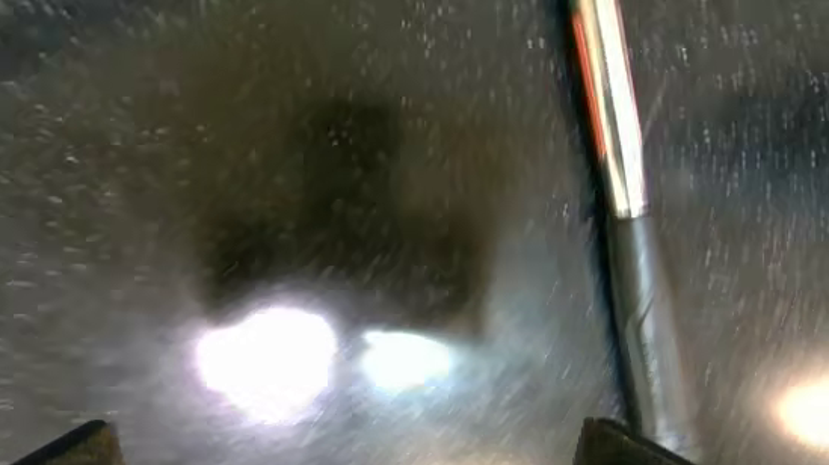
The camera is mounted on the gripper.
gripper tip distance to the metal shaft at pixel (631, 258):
0.099 m
